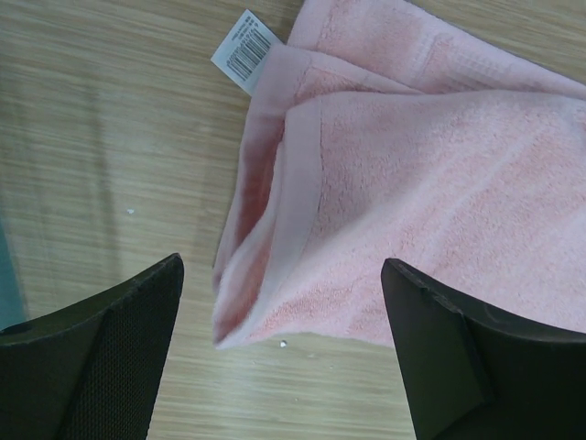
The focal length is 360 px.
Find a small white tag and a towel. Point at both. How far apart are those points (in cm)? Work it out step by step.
Small white tag: at (241, 55), depth ~ 17.7 cm
Towel: at (401, 139), depth ~ 18.0 cm
Difference across the image ~ 9.0 cm
Depth difference = 18.0 - 17.7 = 0.3 cm
Straight-line distance = sqrt(difference across the image**2 + depth difference**2) = sqrt(9.0**2 + 0.3**2) = 9.0 cm
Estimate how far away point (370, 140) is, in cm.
18.0
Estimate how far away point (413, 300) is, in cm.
11.4
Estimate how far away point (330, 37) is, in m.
0.175
